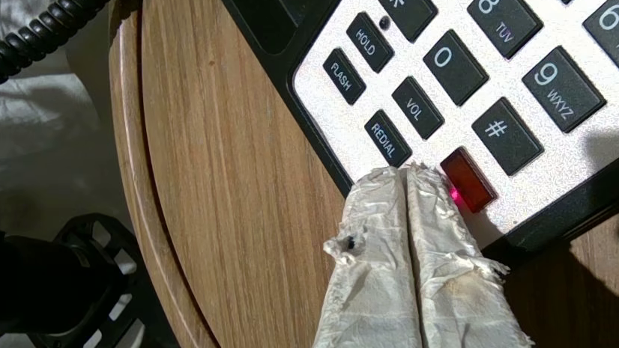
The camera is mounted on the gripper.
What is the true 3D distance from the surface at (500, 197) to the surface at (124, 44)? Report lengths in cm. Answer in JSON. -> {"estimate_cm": 22.8}
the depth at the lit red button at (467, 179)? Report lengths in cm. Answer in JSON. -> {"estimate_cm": 11.2}
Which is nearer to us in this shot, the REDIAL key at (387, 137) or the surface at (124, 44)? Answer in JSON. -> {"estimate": "REDIAL key at (387, 137)"}
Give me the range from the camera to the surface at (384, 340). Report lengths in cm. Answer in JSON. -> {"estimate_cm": 7.7}
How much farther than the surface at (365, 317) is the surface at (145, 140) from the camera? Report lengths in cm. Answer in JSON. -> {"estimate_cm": 19.5}
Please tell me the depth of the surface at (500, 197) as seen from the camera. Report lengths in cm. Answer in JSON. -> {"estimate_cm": 10.7}
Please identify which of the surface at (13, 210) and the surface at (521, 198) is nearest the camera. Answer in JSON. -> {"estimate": "surface at (521, 198)"}
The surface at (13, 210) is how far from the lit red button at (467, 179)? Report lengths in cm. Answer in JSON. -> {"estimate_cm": 54.0}
